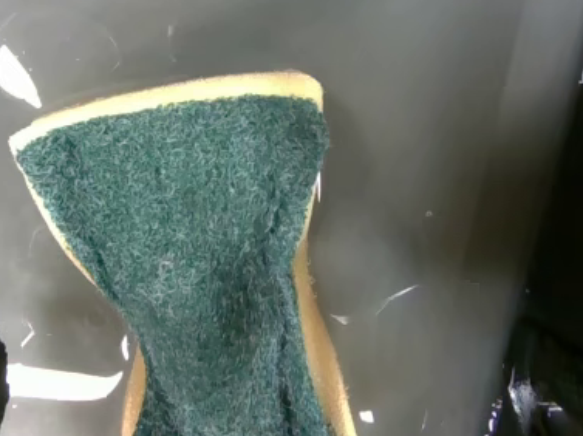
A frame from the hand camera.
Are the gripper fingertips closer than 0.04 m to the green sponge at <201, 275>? Yep.
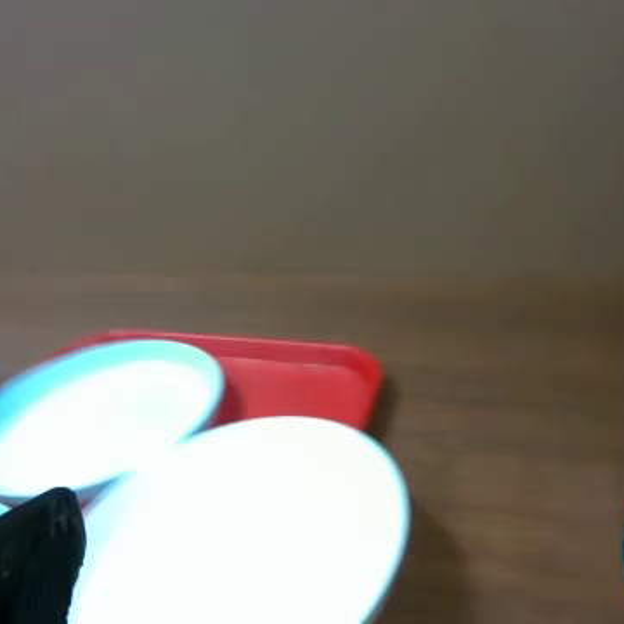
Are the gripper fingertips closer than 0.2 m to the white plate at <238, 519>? Nope.
